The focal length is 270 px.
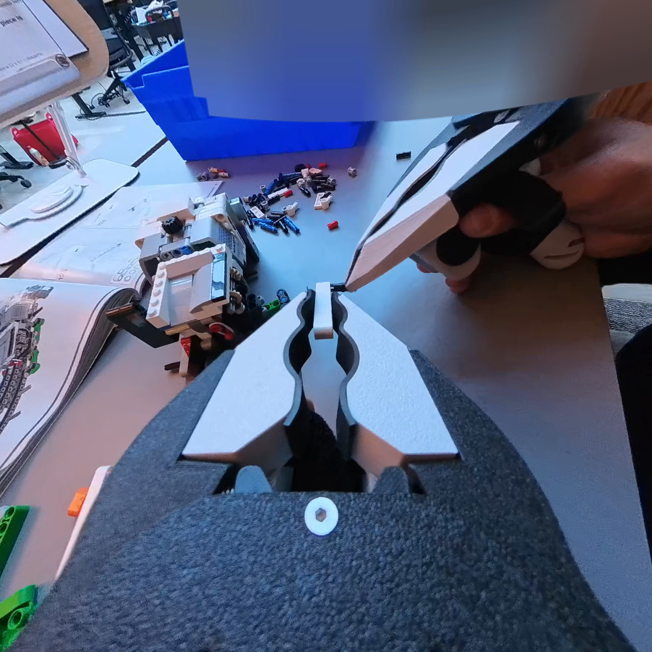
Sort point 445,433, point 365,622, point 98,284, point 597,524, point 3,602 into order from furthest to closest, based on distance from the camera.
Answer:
1. point 98,284
2. point 3,602
3. point 597,524
4. point 445,433
5. point 365,622

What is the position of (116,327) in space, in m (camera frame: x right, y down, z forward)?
(-0.190, 0.002, 0.247)

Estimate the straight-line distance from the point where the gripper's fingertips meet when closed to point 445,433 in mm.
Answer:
98

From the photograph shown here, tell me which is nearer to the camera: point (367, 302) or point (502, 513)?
point (502, 513)

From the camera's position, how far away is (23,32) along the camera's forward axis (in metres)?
0.294

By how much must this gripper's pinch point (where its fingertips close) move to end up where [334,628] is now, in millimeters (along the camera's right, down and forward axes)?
(1, 57, -115)

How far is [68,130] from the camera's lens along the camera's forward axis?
0.375 meters

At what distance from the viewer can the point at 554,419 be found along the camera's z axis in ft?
0.478

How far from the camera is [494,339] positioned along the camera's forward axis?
0.577ft

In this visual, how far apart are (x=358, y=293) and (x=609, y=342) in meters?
0.156

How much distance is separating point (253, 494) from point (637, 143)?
0.214m

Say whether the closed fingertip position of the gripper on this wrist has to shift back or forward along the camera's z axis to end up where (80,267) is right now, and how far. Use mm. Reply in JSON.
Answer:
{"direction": "forward", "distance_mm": 138}

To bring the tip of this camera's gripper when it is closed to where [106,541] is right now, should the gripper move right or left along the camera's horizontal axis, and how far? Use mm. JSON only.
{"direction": "left", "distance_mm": 40}

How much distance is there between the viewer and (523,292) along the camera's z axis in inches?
7.48

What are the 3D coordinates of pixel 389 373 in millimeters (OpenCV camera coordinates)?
(20, 15, 87)

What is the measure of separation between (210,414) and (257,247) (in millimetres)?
227

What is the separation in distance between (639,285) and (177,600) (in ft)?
4.836

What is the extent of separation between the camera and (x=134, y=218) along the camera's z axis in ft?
1.138

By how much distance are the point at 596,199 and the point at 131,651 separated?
0.708 ft

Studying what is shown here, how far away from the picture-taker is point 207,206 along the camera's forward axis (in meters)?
0.206

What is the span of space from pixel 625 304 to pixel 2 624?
57.25 inches

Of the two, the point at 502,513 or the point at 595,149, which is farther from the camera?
the point at 595,149

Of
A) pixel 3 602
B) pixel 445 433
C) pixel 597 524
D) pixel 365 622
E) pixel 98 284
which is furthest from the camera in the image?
pixel 98 284

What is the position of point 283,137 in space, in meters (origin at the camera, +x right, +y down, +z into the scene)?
(-0.055, -0.243, 0.351)

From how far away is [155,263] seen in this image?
195mm

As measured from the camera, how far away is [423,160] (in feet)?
0.555

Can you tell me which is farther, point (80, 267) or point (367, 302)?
point (80, 267)
